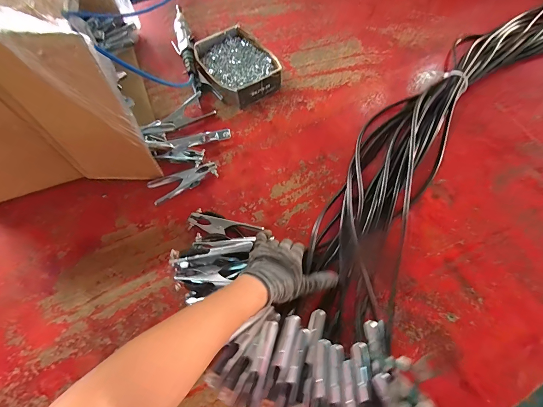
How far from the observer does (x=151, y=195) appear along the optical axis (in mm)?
558

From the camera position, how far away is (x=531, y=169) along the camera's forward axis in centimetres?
59.7

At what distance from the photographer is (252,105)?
2.199ft

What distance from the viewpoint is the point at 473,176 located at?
0.59m

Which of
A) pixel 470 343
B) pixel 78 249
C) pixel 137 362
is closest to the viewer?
pixel 137 362

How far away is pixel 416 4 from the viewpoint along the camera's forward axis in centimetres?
83.3

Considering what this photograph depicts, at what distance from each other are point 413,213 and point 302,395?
36.5 cm

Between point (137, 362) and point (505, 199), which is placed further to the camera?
point (505, 199)

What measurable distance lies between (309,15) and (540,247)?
76.5 cm

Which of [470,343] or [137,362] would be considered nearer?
[137,362]

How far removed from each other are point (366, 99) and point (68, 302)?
2.338 ft

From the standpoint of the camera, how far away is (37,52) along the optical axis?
0.32m

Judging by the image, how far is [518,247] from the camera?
531mm

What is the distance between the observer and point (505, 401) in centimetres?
42.4

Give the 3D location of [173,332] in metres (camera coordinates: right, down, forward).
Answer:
(-0.097, 0.127, 0.289)

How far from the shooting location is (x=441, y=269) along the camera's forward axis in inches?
20.42

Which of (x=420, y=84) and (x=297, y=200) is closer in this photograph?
(x=297, y=200)

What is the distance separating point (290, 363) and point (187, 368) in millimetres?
162

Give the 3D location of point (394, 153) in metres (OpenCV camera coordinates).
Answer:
(0.248, -0.102, 0.592)

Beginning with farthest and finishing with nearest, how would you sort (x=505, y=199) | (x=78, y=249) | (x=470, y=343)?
(x=505, y=199), (x=78, y=249), (x=470, y=343)

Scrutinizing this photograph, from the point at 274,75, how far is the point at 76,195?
1.551ft

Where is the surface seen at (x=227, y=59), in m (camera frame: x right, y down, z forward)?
(-0.105, -0.342, 0.694)

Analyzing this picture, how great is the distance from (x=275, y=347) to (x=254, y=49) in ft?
2.12
